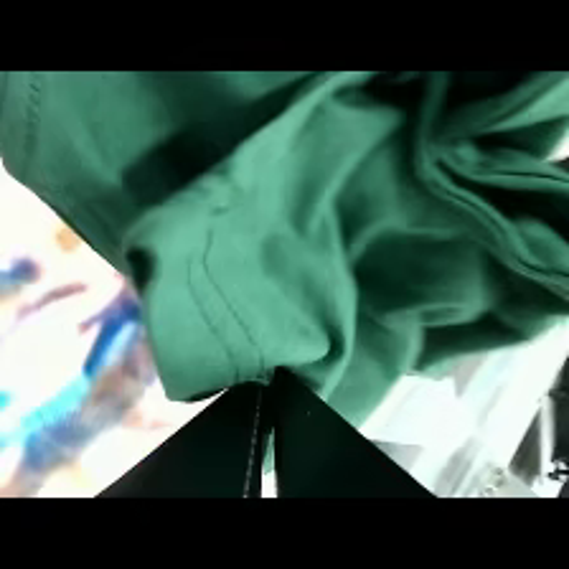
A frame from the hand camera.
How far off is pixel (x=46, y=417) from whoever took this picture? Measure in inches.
7.3 in
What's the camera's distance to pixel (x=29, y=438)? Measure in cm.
18.3 cm
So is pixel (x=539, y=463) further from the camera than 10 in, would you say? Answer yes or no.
yes
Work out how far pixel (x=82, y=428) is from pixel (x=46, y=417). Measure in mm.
14 mm
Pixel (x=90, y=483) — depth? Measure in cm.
20.2 cm
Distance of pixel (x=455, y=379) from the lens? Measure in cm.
43.5 cm
